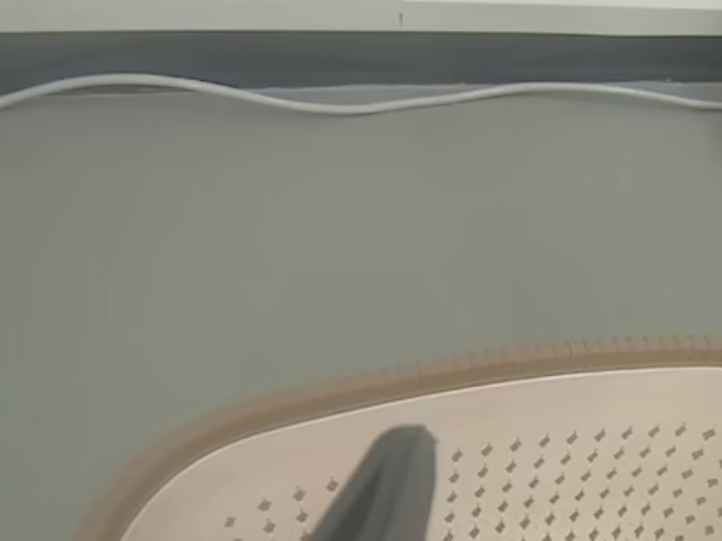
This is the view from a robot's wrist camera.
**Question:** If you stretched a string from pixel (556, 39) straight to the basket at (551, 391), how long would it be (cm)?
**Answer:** roughly 41.4 centimetres

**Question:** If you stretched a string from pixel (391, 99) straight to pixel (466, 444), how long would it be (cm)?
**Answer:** roughly 38.1 centimetres

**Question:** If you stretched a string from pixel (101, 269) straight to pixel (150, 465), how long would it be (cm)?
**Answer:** roughly 28.8 centimetres

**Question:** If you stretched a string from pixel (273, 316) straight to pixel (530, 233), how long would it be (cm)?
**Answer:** roughly 17.7 centimetres

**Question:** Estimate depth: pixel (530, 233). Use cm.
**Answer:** roughly 58.1 centimetres

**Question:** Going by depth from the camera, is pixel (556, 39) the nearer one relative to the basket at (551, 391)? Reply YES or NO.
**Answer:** NO

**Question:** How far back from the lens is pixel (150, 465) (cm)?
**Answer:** roughly 29.1 centimetres

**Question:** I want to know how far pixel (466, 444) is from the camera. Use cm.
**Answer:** roughly 34.2 centimetres

